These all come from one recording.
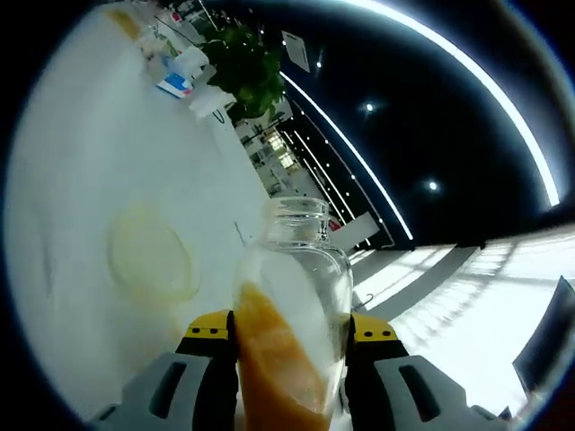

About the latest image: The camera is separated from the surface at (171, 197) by 0.7 ft.
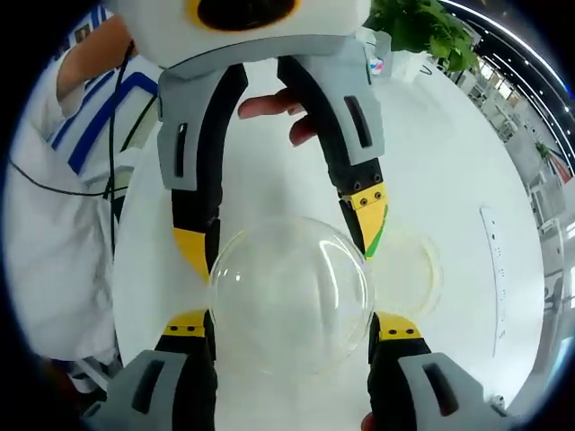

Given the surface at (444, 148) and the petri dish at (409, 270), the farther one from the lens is the surface at (444, 148).
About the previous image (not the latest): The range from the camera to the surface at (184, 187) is 0.8 ft.
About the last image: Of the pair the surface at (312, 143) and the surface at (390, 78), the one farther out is the surface at (390, 78).
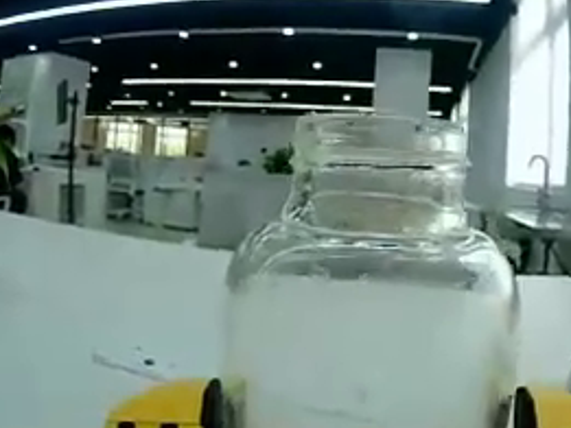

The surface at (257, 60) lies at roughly 15.9 ft from the camera.
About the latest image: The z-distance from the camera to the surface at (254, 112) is 15.5 ft.
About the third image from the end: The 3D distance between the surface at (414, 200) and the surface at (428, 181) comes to 2.2 ft.
